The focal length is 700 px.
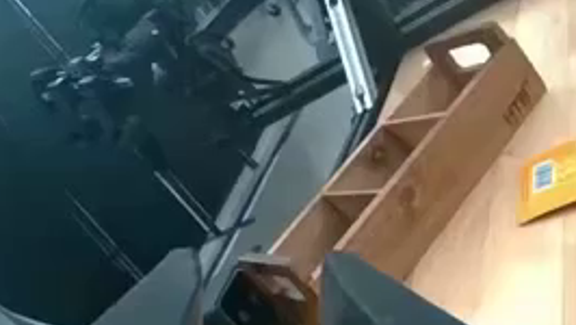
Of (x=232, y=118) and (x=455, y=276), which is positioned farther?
(x=232, y=118)

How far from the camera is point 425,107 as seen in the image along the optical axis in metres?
0.560

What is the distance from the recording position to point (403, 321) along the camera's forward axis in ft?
0.277

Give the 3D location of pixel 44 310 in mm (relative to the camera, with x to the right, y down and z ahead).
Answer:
(-808, 491, 2247)

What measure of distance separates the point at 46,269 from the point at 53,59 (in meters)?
0.862

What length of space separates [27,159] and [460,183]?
219.2 centimetres

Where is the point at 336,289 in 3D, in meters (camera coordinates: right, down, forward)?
(0.007, 0.018, 0.101)

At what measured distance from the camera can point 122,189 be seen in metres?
2.694

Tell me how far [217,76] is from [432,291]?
0.564m

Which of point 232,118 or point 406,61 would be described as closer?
point 406,61

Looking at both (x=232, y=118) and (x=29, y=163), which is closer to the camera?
(x=232, y=118)

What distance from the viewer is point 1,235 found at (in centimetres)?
222.2

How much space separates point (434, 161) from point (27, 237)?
6.820ft

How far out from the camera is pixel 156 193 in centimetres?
281.6

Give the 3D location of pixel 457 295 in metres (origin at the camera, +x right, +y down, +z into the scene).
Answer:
(0.094, 0.075, 0.412)

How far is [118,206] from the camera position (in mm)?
2641

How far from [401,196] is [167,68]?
1.751 feet

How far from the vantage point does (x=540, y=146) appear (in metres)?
0.480

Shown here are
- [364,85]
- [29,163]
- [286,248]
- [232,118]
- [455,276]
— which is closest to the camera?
[455,276]

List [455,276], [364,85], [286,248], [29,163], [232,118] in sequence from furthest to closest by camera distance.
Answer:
[29,163]
[232,118]
[364,85]
[286,248]
[455,276]

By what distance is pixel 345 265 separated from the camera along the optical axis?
0.104m

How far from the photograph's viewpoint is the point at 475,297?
0.401m

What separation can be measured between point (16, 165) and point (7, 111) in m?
0.208
